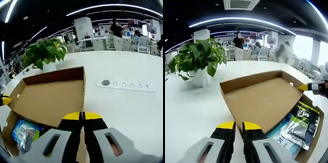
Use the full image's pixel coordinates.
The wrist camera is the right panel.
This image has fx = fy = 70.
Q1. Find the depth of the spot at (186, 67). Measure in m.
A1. 0.242 m

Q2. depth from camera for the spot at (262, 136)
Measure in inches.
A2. 2.4 in

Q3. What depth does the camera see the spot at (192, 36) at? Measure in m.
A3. 3.371 m

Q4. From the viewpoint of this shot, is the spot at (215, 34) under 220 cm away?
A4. no

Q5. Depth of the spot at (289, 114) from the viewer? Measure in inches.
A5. 7.6 in

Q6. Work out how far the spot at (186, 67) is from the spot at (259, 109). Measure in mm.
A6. 350 mm

